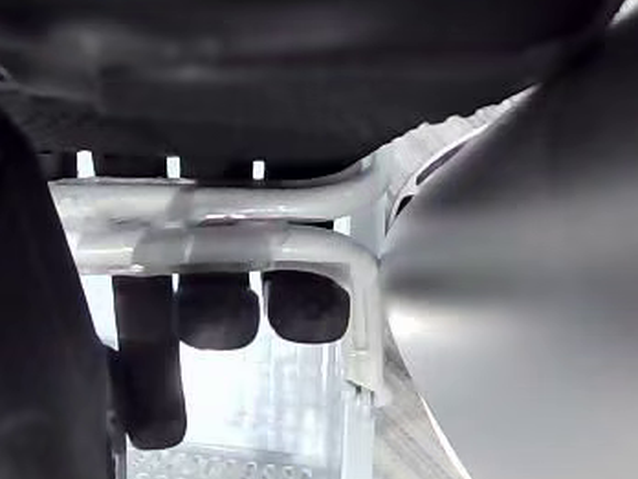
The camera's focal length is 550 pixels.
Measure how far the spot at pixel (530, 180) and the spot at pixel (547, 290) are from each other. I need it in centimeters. 1.7 cm
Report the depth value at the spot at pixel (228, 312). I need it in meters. 0.114 m
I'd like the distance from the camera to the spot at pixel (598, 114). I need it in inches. 3.2 in
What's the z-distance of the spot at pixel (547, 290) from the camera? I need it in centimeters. 8.4 cm
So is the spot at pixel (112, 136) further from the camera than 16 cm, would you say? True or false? false
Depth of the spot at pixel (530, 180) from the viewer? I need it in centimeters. 8.8 cm
